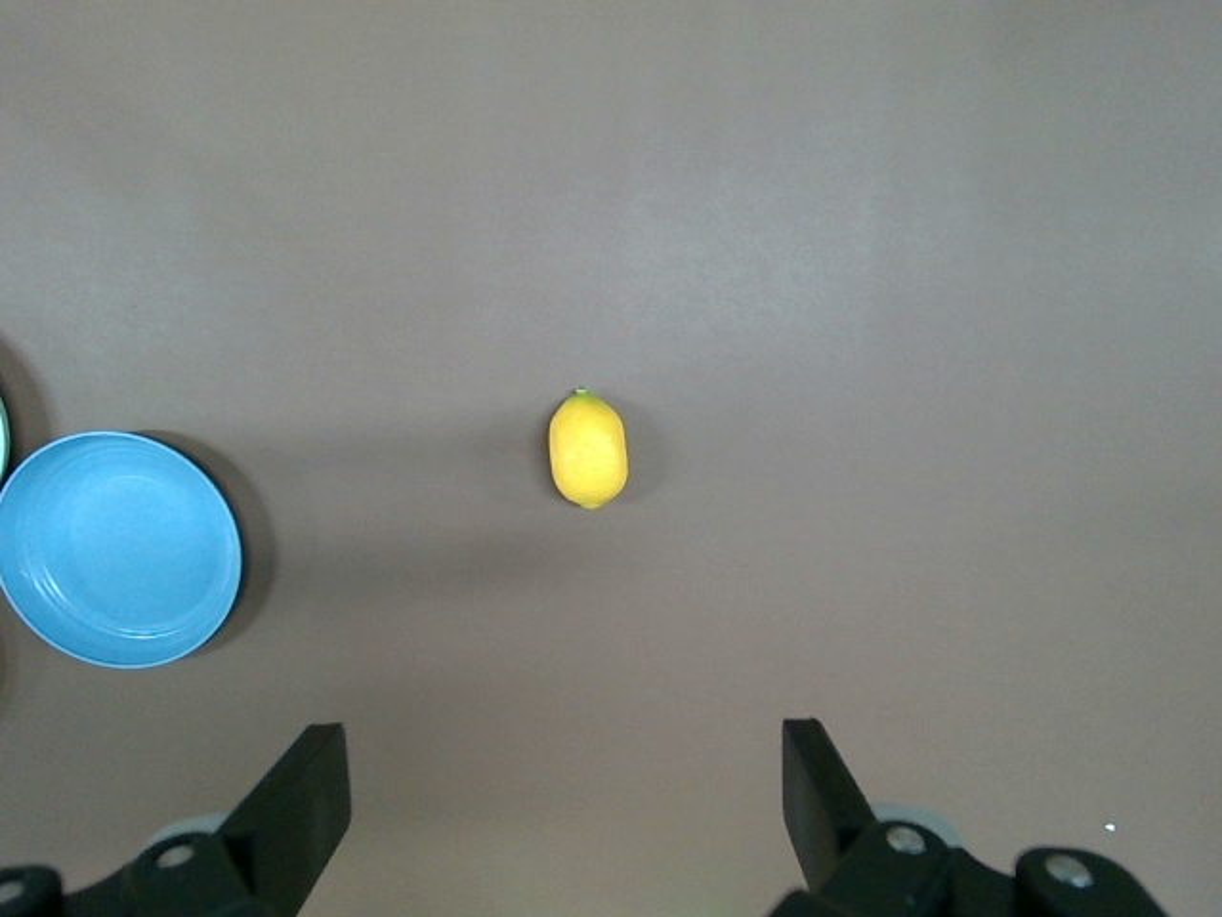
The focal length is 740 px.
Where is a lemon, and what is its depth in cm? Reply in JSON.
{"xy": [587, 444], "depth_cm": 54.6}
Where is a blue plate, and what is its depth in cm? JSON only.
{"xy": [121, 545], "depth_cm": 60.3}
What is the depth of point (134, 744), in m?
0.643
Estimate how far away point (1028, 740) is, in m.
0.650
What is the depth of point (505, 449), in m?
0.605
